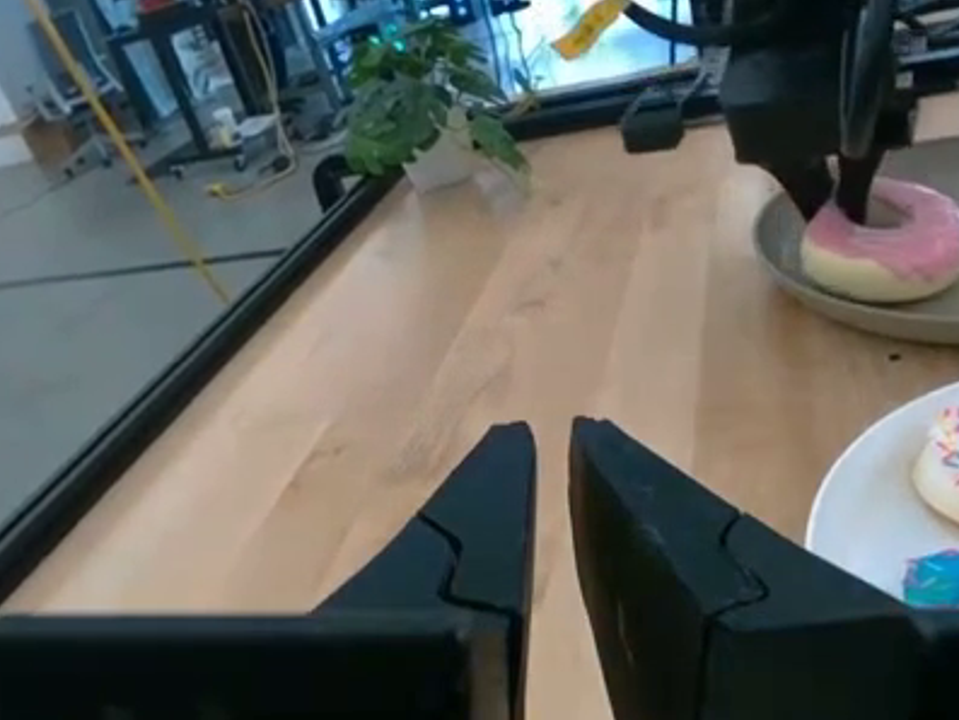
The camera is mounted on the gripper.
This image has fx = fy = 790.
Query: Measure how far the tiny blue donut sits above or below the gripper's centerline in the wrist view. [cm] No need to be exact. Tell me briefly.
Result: Nudge it 10 centimeters down.
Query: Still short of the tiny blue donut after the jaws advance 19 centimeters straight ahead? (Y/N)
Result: N
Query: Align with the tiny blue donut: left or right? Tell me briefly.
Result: Looks like right.
